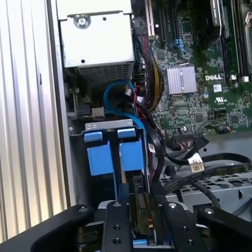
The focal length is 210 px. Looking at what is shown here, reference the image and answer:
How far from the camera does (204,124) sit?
13.12 inches

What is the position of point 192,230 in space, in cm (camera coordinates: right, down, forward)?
(2.8, 4.5, 8.7)

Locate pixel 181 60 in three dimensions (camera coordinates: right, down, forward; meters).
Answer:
(0.089, -0.103, 0.332)

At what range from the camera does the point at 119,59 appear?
18.4cm

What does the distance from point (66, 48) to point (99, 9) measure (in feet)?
0.148

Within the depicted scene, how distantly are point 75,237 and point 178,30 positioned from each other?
33.1cm

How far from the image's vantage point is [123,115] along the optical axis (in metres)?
0.249

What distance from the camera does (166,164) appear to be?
0.336m

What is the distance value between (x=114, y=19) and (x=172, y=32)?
178 millimetres

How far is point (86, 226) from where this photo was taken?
0.101m

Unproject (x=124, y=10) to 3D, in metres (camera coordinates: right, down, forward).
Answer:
(-0.002, -0.102, 0.184)

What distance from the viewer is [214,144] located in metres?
0.346

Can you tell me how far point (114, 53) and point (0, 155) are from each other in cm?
27.4

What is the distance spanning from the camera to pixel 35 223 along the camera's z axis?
33.8 cm

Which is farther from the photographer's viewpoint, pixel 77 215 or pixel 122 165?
pixel 122 165

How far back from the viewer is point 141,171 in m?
0.197

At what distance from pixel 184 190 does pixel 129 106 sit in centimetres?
12.7

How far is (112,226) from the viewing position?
91 millimetres

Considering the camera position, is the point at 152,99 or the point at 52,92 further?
the point at 52,92

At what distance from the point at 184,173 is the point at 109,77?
205 millimetres

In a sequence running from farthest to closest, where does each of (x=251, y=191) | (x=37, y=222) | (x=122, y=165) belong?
(x=37, y=222) → (x=251, y=191) → (x=122, y=165)

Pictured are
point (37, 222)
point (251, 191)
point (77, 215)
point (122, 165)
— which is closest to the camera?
point (77, 215)

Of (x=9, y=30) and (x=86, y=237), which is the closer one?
(x=86, y=237)
